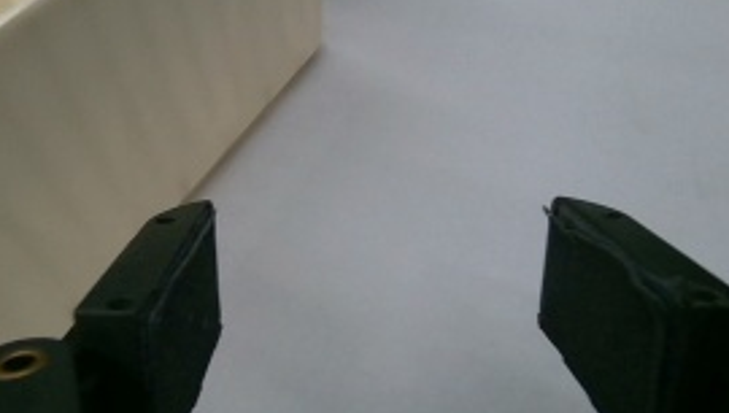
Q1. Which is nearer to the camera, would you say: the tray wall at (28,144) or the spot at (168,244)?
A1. The nearer one is the spot at (168,244).

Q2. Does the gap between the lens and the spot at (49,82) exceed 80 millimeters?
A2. yes

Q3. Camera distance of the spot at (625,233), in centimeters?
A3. Approximately 8.8 centimeters.

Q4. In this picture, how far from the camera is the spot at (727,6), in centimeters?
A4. 26.3 centimeters or so.

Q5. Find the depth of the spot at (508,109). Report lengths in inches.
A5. Around 8.9 inches.

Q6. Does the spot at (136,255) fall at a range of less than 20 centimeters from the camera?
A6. yes

